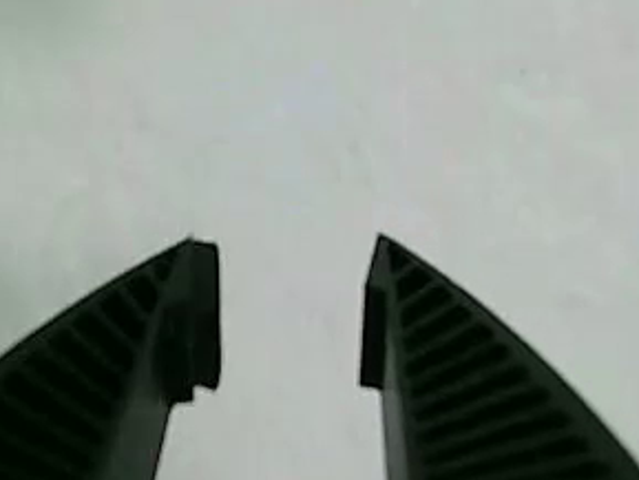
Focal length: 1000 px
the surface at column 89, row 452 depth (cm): 9.5
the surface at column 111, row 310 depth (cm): 11.8
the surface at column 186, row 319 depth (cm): 12.1
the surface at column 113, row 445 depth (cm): 9.7
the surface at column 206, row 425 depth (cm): 21.5
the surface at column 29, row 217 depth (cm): 18.9
